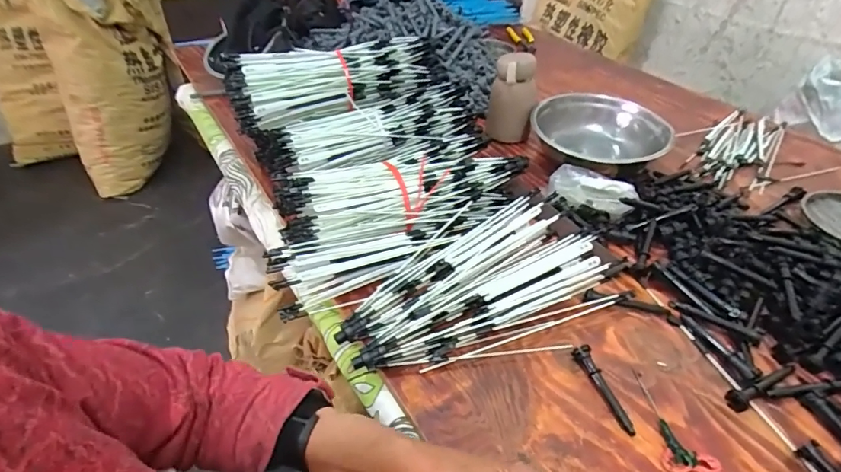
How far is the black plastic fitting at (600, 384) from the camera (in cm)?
46.7
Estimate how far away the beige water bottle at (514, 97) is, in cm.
80.5
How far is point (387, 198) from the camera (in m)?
0.596
